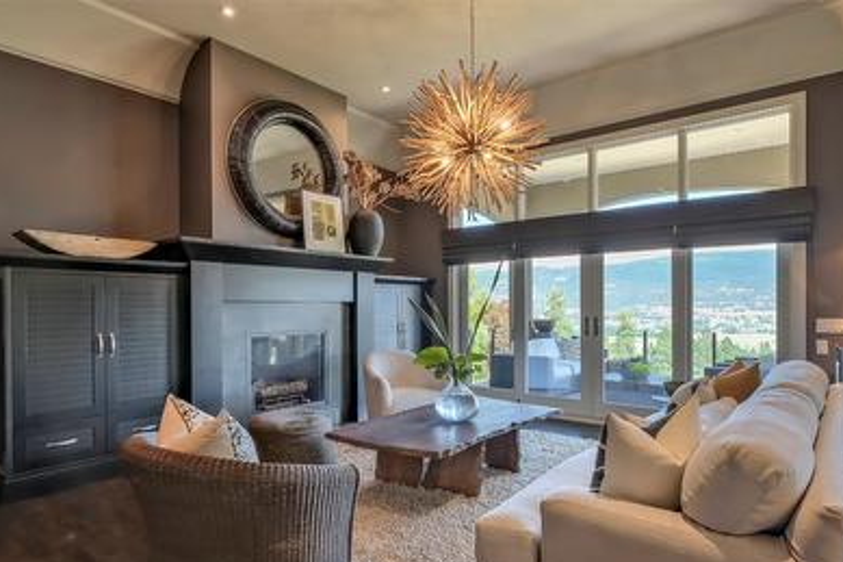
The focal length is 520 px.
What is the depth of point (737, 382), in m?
2.732
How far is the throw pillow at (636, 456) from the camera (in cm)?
163.7
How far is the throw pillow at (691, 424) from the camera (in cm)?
174.8
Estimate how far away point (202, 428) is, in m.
1.974
